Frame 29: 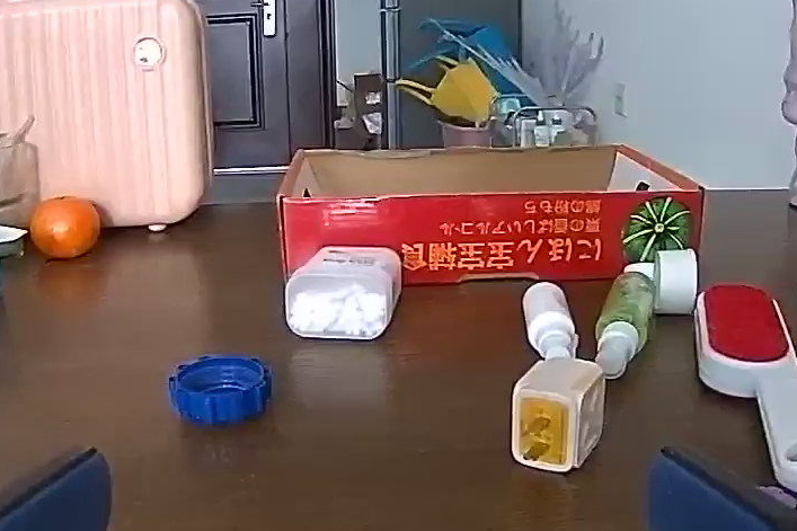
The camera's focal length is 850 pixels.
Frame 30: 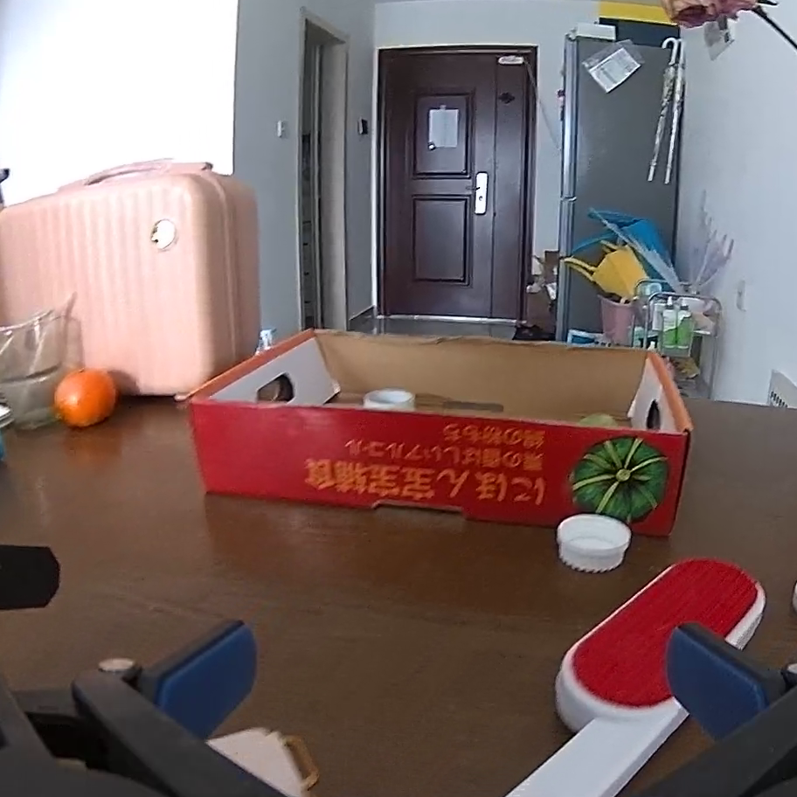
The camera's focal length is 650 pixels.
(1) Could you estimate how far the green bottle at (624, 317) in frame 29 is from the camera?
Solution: I'd estimate 485 millimetres.
